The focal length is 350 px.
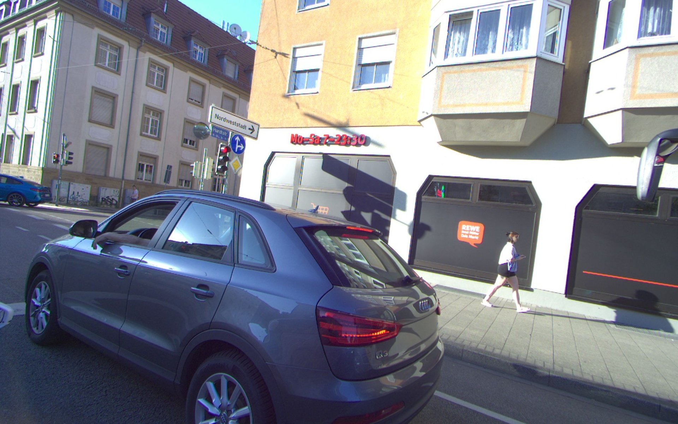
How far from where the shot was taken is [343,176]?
1071 centimetres

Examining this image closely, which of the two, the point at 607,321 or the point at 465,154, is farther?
the point at 465,154

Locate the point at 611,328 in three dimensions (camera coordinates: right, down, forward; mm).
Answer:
(5161, 1955, 6640)

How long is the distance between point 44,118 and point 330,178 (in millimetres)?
21045

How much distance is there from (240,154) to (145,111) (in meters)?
19.8

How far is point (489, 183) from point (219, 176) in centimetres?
2801

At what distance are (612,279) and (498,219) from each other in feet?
8.36

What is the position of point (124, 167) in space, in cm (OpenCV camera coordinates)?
(-1533, -369, 2467)

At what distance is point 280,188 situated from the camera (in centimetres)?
1195

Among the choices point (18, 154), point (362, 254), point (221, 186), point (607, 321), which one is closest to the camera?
point (362, 254)

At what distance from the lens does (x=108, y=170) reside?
78.6 feet

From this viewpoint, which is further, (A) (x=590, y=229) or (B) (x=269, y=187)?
(B) (x=269, y=187)

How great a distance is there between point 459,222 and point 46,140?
24.5 metres

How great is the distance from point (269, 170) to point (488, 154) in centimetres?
711

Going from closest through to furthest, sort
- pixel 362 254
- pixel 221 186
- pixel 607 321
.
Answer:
pixel 362 254
pixel 607 321
pixel 221 186

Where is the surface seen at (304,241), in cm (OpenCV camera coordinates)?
(-22, 12, 212)

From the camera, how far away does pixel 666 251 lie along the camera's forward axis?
275 inches

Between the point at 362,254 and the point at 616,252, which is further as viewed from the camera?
the point at 616,252

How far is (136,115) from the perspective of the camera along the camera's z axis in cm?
2503

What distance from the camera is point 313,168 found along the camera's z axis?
11.3m

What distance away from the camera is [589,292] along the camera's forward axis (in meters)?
7.58

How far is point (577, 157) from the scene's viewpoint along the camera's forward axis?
25.4 feet

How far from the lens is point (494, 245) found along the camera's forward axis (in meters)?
8.56
